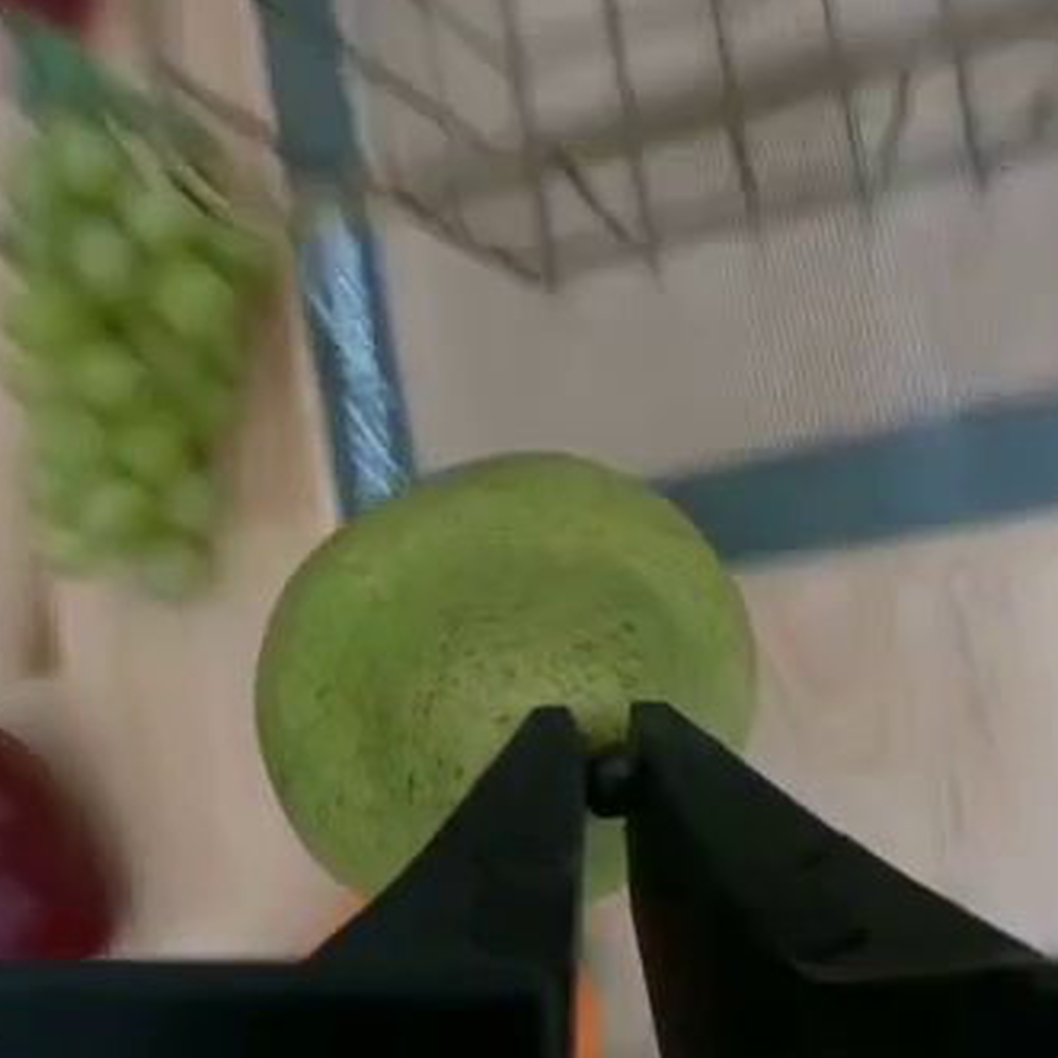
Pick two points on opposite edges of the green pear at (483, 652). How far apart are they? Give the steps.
Physical size ≈ 7.2 cm
Opposite edges: (259, 747), (713, 556)
Apparent size = sqrt((713 - 259)^2 + (747 - 556)^2) = 493 px
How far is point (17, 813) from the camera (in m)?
0.272
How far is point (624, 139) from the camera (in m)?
0.258
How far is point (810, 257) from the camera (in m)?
0.244
